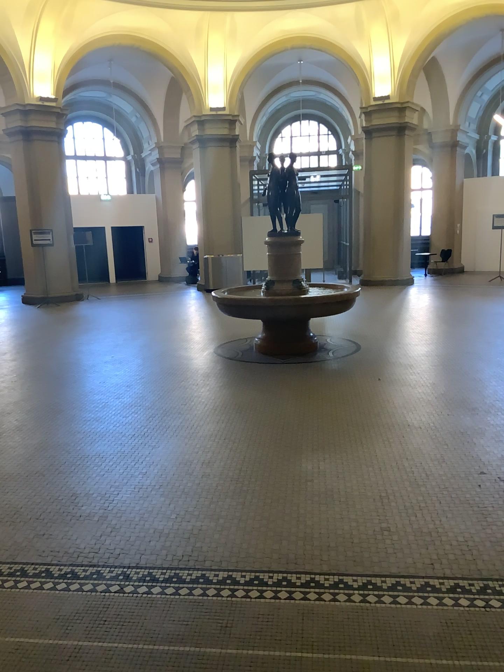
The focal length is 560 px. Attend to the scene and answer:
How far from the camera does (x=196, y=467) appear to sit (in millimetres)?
3721

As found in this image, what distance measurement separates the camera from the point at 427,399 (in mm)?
4926

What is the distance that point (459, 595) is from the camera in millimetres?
2324

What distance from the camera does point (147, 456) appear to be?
154 inches

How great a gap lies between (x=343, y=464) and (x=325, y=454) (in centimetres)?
21

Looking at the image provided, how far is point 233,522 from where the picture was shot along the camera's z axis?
9.80ft

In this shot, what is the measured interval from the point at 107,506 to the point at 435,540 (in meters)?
1.80

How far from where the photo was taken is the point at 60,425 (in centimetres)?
459

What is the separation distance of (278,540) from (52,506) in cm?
136

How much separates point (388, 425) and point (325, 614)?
229cm

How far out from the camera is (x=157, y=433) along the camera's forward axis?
172 inches

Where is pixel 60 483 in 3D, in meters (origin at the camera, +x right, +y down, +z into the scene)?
(-1.21, 0.98, 3.54)

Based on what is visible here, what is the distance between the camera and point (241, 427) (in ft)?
14.5

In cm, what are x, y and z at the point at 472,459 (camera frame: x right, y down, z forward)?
(146, 86, 366)

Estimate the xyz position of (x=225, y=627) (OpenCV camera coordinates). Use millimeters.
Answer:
(-99, 1176, 2193)

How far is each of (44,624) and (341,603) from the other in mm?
1203

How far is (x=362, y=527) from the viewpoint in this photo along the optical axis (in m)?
2.89
